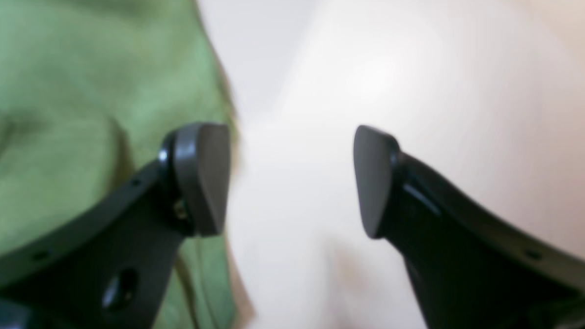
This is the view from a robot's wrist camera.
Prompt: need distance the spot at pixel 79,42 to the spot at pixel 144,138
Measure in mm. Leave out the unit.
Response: 76

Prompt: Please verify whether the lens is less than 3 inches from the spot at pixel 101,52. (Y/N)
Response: N.

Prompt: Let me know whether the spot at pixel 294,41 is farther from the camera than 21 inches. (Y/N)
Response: N.

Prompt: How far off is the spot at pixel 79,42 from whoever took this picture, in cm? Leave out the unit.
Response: 18.1

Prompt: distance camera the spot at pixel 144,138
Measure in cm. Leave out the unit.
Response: 19.5

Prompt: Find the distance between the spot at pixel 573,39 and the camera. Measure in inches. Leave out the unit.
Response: 16.5

